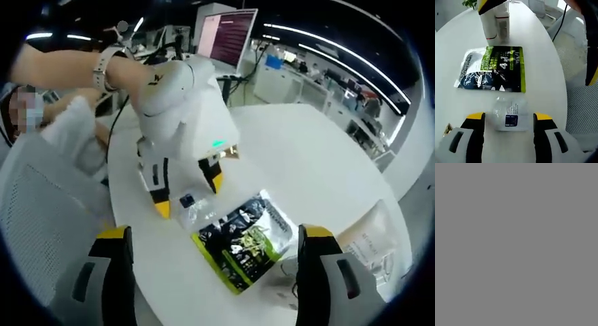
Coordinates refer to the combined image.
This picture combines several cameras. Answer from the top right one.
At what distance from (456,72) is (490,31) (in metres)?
0.129

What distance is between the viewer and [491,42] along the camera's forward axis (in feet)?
0.496

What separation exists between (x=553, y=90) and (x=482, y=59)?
17.9 centimetres

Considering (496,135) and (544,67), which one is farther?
(544,67)

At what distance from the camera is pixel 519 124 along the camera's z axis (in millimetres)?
115

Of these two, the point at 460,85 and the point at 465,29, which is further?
the point at 465,29

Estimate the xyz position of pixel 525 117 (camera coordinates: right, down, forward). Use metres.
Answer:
(0.017, 0.065, 0.121)

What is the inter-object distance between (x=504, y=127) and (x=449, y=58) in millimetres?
259

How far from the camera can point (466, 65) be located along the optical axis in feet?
0.468

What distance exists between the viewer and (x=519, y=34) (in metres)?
0.201

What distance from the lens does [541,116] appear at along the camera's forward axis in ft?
0.297

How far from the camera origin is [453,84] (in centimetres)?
12.4

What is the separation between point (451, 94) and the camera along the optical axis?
115mm

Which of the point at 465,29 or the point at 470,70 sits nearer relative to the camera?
the point at 470,70

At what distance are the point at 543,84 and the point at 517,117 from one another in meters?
0.086

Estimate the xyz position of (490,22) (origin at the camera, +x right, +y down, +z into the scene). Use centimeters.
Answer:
(-4.8, -12.0, 10.0)

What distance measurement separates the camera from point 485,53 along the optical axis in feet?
0.518
